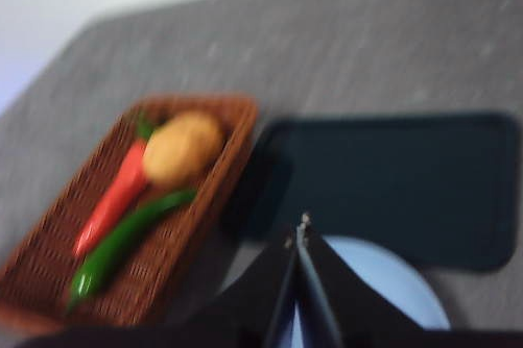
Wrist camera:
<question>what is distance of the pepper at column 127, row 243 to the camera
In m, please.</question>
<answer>0.471 m</answer>
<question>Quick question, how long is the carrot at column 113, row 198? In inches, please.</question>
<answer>4.4 in</answer>
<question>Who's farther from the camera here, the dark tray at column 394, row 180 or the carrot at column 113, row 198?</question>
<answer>the carrot</answer>
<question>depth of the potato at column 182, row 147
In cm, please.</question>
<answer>48.4 cm</answer>
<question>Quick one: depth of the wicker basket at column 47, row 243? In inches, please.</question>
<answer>19.1 in</answer>
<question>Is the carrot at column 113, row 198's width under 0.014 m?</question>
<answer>no</answer>
